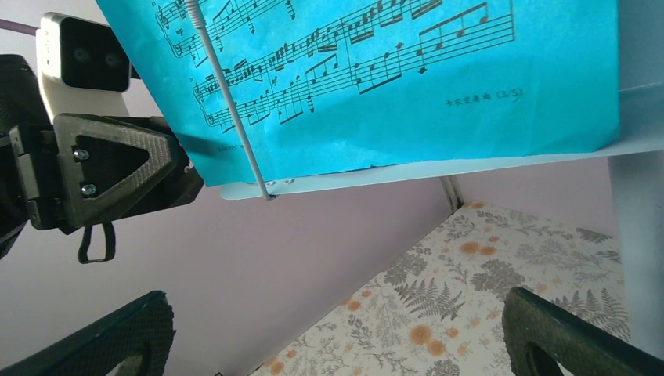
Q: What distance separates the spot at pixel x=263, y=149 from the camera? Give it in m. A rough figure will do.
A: 0.17 metres
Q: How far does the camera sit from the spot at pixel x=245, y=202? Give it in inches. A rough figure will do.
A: 27 inches
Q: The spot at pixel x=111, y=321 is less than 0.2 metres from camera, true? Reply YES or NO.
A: YES
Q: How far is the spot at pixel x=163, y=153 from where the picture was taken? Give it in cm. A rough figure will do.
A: 18 centimetres
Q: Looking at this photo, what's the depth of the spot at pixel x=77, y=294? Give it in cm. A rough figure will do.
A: 58 centimetres
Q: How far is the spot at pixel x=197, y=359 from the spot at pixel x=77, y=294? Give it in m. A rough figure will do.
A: 0.27 metres
